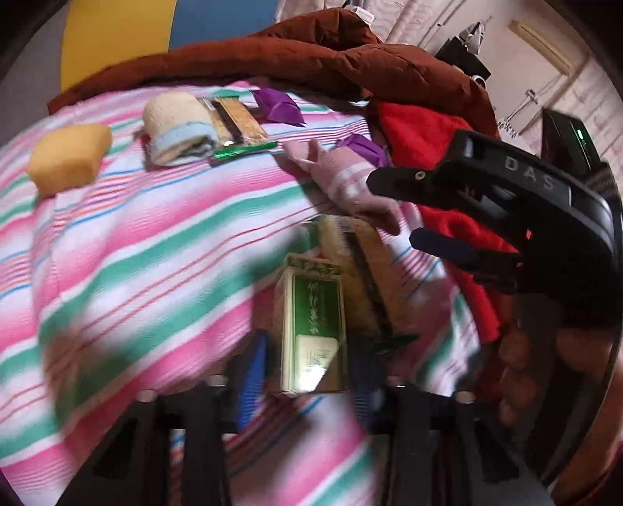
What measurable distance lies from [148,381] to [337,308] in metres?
0.102

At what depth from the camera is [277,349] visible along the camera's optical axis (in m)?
0.104

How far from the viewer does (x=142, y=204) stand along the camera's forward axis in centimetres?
12.8

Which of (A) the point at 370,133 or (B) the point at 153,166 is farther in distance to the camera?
(A) the point at 370,133

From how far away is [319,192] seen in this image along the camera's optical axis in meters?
0.197

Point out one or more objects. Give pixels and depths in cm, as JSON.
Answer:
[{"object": "green box", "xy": [313, 331], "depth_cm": 10.5}, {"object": "wrapped cracker pack", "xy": [368, 280], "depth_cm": 14.4}]

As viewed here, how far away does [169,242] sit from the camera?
127 millimetres

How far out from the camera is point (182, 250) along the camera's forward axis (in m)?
0.128

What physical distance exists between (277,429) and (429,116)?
384 mm

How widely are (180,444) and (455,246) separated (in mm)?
210

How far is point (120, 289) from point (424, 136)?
0.344m

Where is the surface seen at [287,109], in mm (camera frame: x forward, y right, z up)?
(219, -21, 178)

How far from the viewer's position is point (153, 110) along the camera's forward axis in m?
0.126

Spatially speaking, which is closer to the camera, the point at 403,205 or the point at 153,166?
the point at 153,166

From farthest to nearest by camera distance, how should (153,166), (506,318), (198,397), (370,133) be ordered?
(370,133)
(506,318)
(153,166)
(198,397)

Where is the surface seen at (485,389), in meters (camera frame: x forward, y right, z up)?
(0.144, 0.153, -0.101)

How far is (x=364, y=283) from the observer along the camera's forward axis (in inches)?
5.59

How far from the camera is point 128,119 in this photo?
15.6 centimetres
